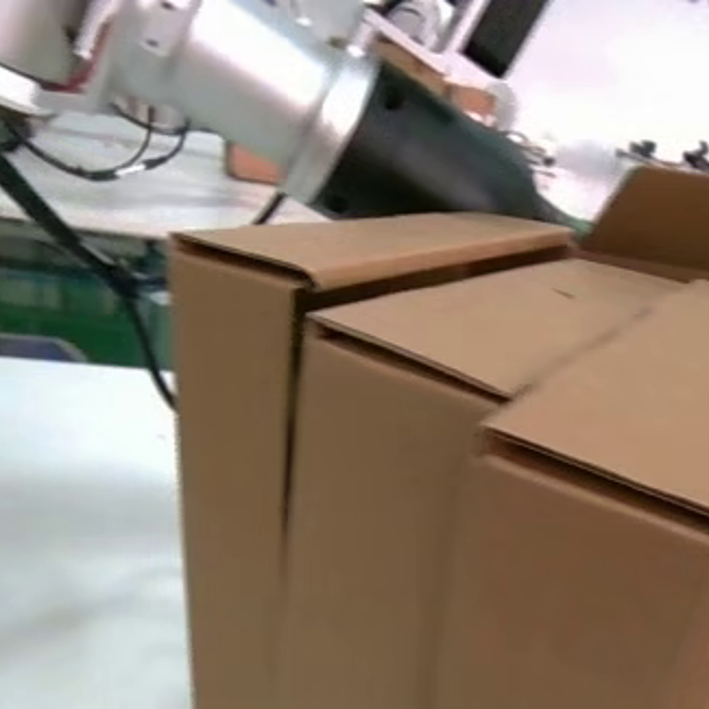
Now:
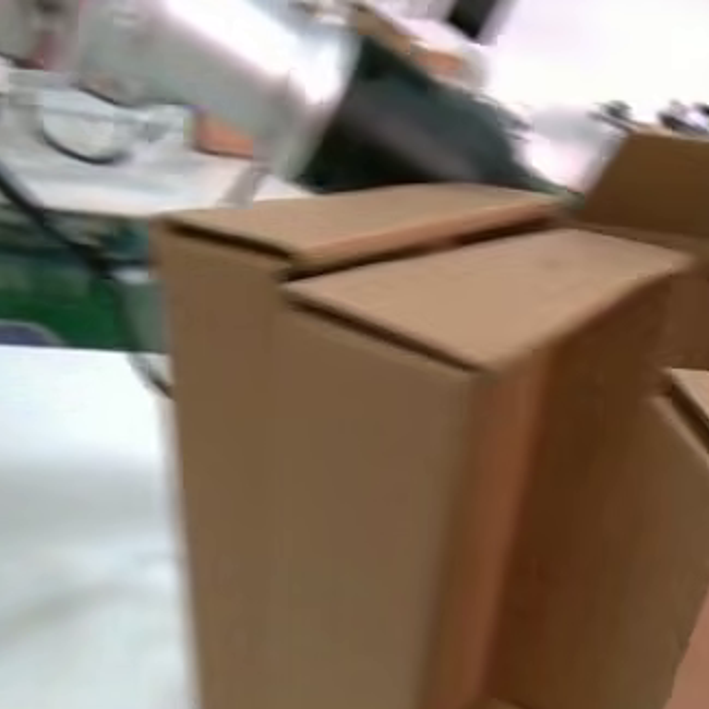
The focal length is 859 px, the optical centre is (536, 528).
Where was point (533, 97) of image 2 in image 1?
[560, 133]
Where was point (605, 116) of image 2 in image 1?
[631, 154]
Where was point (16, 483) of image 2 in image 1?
[31, 493]
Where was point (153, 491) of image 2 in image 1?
[168, 506]
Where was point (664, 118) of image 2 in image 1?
[688, 158]
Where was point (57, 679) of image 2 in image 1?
[59, 689]
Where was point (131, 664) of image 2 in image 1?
[134, 677]
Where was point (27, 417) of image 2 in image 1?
[46, 429]
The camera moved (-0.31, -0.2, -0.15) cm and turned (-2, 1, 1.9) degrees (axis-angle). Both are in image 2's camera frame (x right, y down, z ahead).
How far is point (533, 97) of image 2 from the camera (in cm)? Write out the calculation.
In image 1: (560, 133)
Lens distortion: small
Corrected for the turn = (560, 133) rotated by (2, -1, -1.9) degrees = (531, 96)
Shift in x = 531 - 533 = -2 px, too small to triangulate
Estimated depth ≈ 463.2 cm
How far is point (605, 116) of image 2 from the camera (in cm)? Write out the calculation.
In image 1: (631, 154)
Lens distortion: small
Corrected for the turn = (631, 154) rotated by (2, -1, -1.9) degrees = (604, 116)
Shift in x = 604 - 605 = -1 px, too small to triangulate
Estimated depth ≈ 480.7 cm
